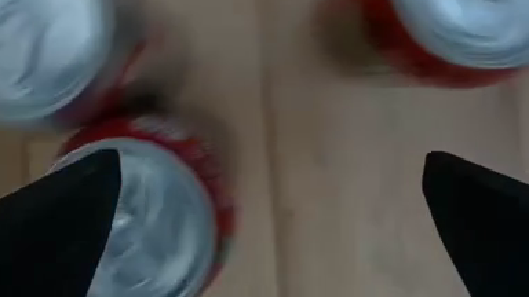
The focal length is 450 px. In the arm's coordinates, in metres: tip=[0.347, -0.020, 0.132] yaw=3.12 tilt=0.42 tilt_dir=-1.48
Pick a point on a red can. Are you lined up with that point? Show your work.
Red can: pixel (172, 228)
Spot straight below the gripper: (267, 147)
Offset right in the image ~ -0.029 m
Offset up in the image ~ -0.017 m
Image right, in the arm's axes = (cos(yaw), sin(yaw)) = (cos(3.12), sin(3.12)) = (-1.000, 0.022)
Image up, in the arm's axes = (-sin(yaw), cos(yaw)) = (-0.022, -1.000)
Move = offset right * image right + offset up * image up = -0.029 * (-1.000, 0.022) + (-0.017) * (-0.022, -1.000) = (0.029, 0.016) m
Goal = tip + move = (0.347, -0.020) + (0.029, 0.016) = (0.376, -0.004) m
Length of the move = sqrt(0.029**2 + 0.016**2) = 0.033 m
Lined up (within 0.02 m)? 0.033 >= 0.02, so no
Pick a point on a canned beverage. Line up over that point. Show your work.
Canned beverage: pixel (458, 0)
Spot straight below the gripper: (267, 147)
Offset right in the image ~ 0.050 m
Offset up in the image ~ 0.046 m
Image right, in the arm's axes = (cos(yaw), sin(yaw)) = (cos(3.12), sin(3.12)) = (-1.000, 0.022)
Image up, in the arm's axes = (-sin(yaw), cos(yaw)) = (-0.022, -1.000)
Move = offset right * image right + offset up * image up = 0.050 * (-1.000, 0.022) + 0.046 * (-0.022, -1.000) = (-0.051, -0.045) m
Goal = tip + move = (0.347, -0.020) + (-0.051, -0.045) = (0.296, -0.065) m
Length of the move = sqrt((-0.051)**2 + (-0.045)**2) = 0.068 m
Lined up before moving (within 0.02 m)? 0.068 >= 0.02, so no
